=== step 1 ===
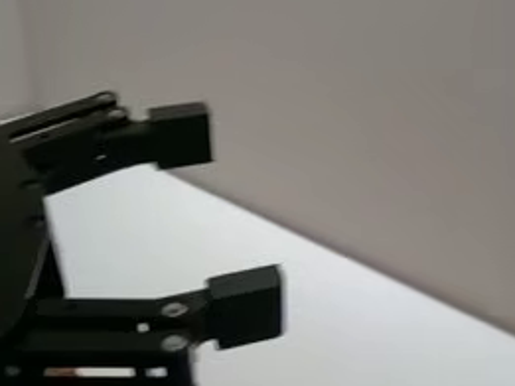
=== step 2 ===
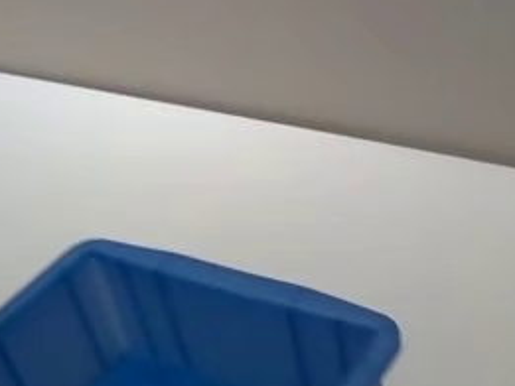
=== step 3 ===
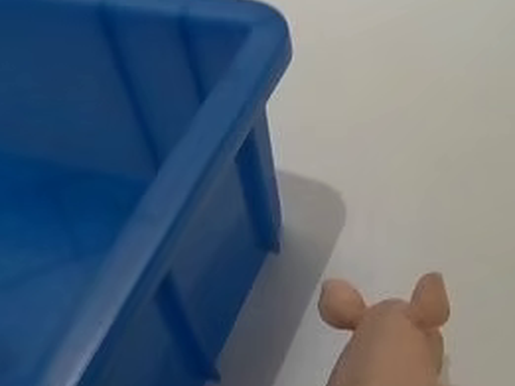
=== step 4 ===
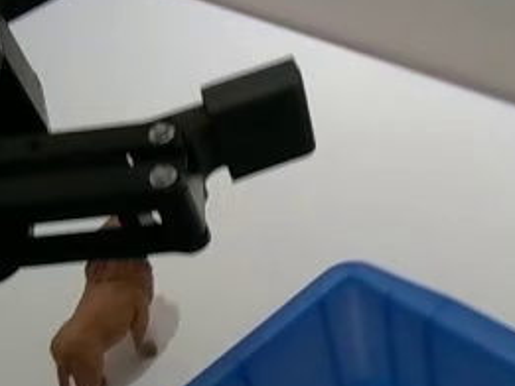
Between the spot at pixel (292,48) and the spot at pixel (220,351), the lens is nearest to the spot at pixel (220,351).
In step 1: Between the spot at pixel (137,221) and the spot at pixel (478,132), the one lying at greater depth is the spot at pixel (137,221).
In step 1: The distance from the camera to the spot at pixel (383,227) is 25.2 inches.
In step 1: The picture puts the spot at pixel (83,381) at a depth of 7.2 inches.
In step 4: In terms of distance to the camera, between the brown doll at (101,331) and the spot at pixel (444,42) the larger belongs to the spot at pixel (444,42).
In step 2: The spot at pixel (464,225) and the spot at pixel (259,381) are 7.1 inches apart.
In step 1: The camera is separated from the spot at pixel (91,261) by 26.3 inches.
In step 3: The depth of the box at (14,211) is 10.5 inches.
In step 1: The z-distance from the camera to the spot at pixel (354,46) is 24.0 inches.
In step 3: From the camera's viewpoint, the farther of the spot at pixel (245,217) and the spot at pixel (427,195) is the spot at pixel (427,195).
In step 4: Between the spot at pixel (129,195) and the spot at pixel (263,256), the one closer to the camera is the spot at pixel (129,195).
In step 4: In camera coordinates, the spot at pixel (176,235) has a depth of 5.6 inches.
